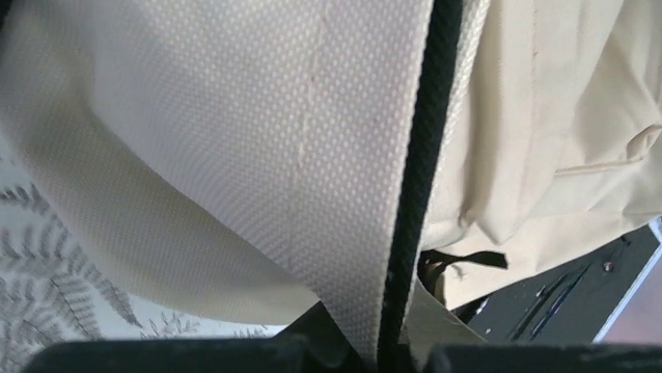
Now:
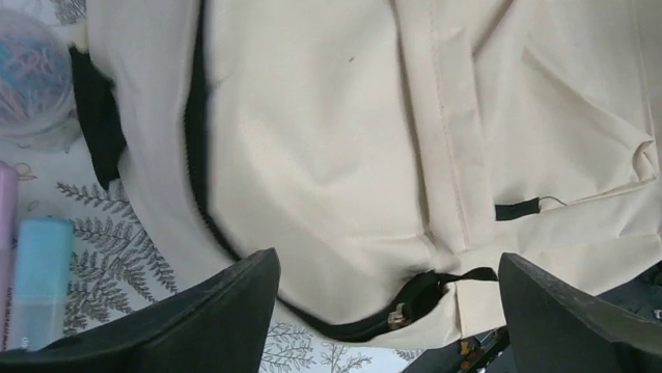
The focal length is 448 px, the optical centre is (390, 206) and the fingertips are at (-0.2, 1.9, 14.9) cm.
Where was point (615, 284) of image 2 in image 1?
[570, 258]
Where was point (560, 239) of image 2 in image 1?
[536, 210]
